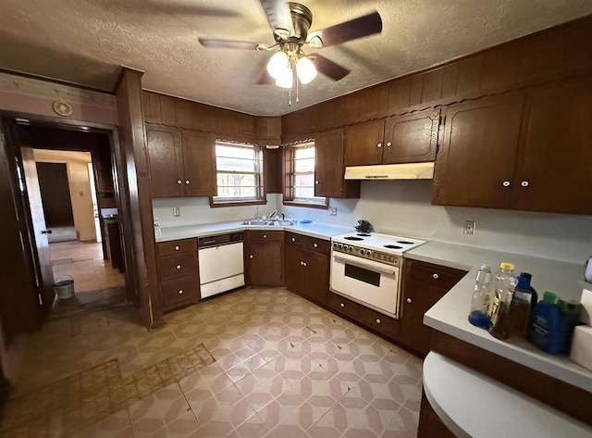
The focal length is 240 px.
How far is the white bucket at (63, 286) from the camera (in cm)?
321.5
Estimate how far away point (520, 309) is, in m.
0.933
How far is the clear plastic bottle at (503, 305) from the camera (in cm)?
94.5
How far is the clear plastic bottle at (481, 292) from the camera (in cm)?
105.9
